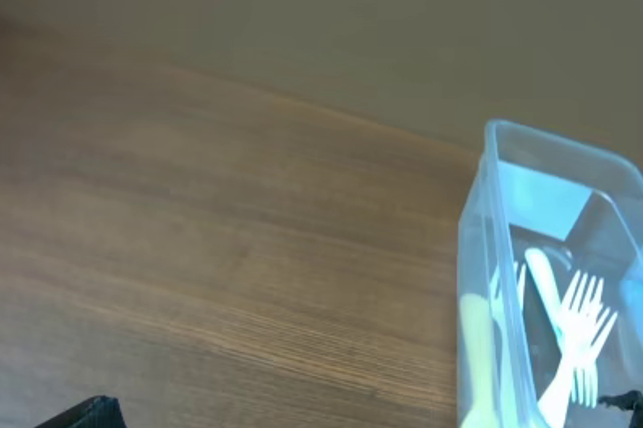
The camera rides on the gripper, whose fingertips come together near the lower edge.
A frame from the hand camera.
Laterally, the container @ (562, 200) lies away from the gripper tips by 16 cm right.
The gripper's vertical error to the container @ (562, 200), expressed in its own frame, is 10 cm down.
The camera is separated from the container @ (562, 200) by 46 cm.
